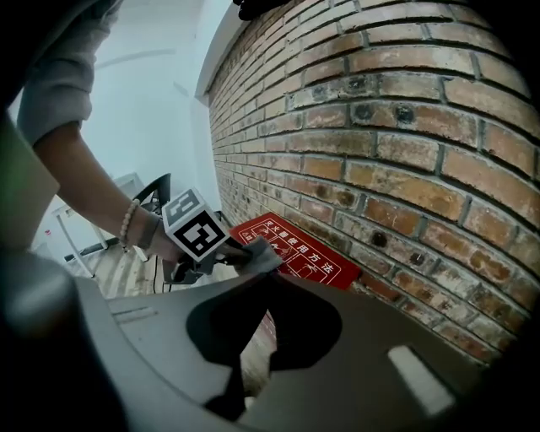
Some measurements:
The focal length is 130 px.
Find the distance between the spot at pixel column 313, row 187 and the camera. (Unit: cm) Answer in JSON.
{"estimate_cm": 33.3}
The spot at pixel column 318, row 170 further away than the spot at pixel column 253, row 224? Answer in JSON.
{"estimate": false}
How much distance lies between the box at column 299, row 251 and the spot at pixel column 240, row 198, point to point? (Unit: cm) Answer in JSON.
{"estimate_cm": 62.9}
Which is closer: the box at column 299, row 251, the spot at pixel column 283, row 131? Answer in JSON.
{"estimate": "box at column 299, row 251"}
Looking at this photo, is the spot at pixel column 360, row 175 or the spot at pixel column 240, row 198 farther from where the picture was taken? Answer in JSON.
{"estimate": "spot at pixel column 240, row 198"}
